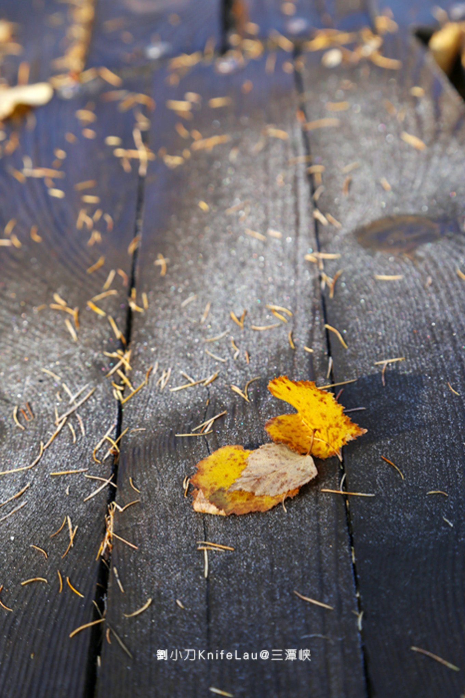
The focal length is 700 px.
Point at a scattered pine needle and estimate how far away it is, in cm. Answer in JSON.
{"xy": [347, 493], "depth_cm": 30.6}
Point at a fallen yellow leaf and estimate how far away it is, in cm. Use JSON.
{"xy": [222, 481], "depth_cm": 31.2}
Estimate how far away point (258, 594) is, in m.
0.286
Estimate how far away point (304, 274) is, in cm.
39.6
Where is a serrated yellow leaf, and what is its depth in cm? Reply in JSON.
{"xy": [310, 419], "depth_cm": 31.8}
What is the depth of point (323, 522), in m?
0.300
